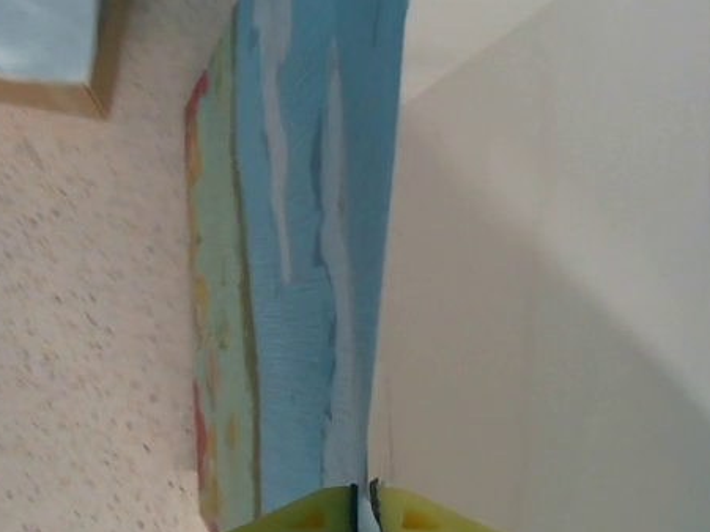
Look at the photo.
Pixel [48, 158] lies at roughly 13.1 inches from the camera.
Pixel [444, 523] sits 3.0 inches from the camera.
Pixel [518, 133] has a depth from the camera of 11.4 inches.
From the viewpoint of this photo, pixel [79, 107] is 12.8 inches away.
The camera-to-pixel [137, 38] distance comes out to 13.7 inches.
